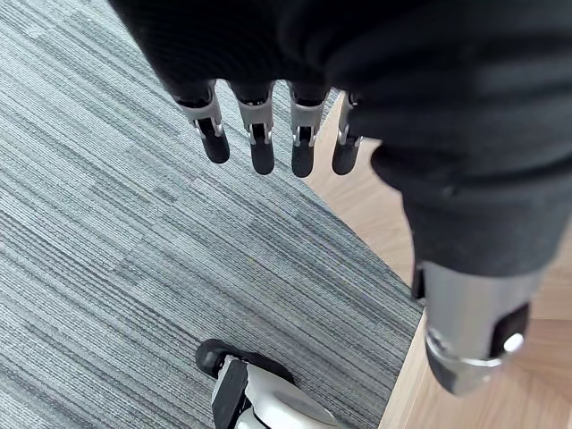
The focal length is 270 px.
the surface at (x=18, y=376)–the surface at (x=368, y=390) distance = 61 centimetres
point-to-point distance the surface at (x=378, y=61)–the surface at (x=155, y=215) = 57 centimetres
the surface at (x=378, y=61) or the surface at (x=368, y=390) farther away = The surface at (x=368, y=390)
